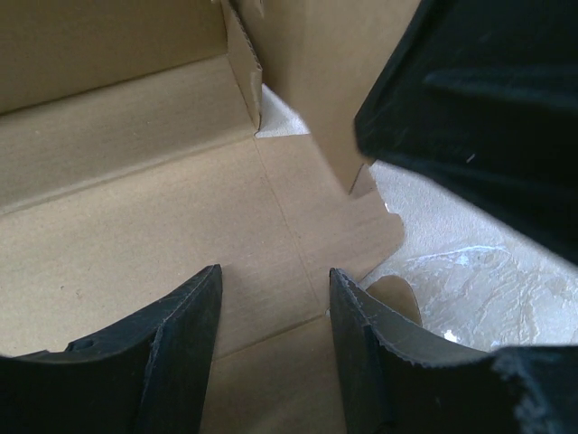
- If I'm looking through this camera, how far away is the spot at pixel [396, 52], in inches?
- That's 3.0 in.
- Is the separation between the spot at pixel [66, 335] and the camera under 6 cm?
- No
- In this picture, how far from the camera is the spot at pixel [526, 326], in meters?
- About 0.155 m.
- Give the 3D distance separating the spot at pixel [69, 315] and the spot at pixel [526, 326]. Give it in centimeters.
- The distance is about 19.5 cm.
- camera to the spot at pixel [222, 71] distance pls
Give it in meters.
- About 0.175 m from the camera.
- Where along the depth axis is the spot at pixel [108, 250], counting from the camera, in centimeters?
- Approximately 14.9 cm.
